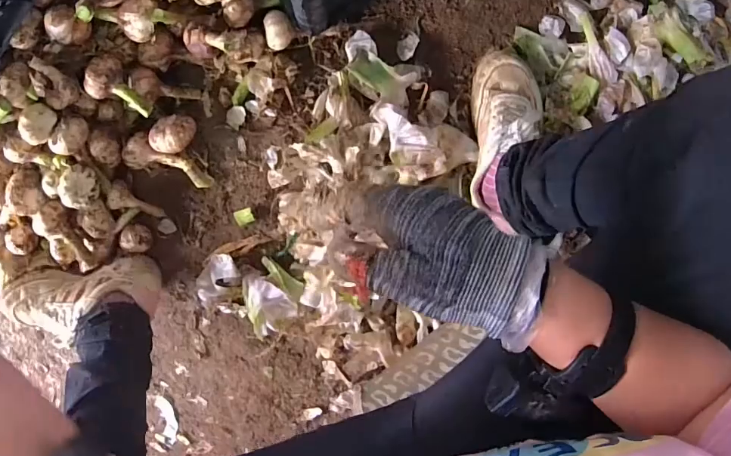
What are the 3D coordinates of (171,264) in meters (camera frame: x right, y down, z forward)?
(-0.280, 0.057, 0.642)

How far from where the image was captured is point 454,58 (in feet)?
1.894

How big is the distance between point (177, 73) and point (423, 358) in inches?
18.26

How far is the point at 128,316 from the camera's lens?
20.44 inches

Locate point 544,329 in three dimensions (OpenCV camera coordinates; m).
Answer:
(0.096, 0.054, 0.231)

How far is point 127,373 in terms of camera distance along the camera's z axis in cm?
47.3

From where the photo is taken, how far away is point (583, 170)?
1.262ft

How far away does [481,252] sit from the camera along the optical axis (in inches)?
9.19

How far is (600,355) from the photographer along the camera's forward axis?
9.21 inches

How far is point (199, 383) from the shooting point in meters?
0.690

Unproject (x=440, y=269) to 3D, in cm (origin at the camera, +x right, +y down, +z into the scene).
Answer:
(3.8, 2.1, 23.3)

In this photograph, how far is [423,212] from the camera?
244mm

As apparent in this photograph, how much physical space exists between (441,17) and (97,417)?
2.089ft

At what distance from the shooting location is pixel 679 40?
0.488 m

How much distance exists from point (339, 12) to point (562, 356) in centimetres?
46.6
